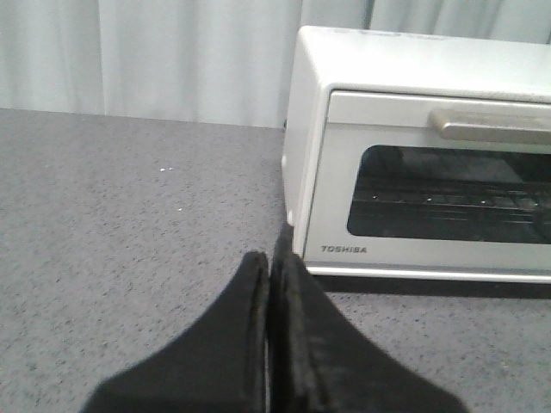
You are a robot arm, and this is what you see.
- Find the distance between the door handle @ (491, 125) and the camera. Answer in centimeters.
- Around 29.9 cm.
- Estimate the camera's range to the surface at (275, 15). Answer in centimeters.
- Around 65.2 cm.
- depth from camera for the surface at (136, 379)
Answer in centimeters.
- Around 5.9 cm.
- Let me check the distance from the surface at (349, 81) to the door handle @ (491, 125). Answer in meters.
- Around 0.104 m.
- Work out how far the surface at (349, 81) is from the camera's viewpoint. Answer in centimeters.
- Around 30.1 cm.
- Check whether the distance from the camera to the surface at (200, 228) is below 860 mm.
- Yes.
